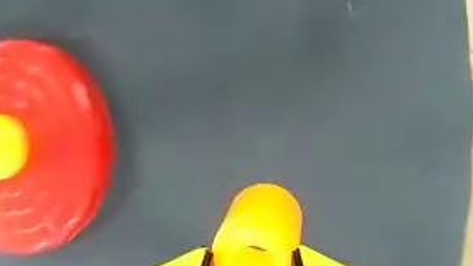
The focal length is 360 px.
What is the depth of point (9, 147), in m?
0.195
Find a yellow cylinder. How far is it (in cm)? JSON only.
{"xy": [5, 143], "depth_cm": 19.2}
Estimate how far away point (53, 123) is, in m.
0.219
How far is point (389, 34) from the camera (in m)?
0.266
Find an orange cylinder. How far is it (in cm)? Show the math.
Pixel: (256, 239)
Endpoints: (217, 231), (292, 251)
Size in the image = sqrt((292 - 217)^2 + (251 - 231)^2) = 78 px
Physical size: about 2.5 cm
Distance = focal length * physical size / size in the image = 360 * 2.5 / 78 = 11.5 cm
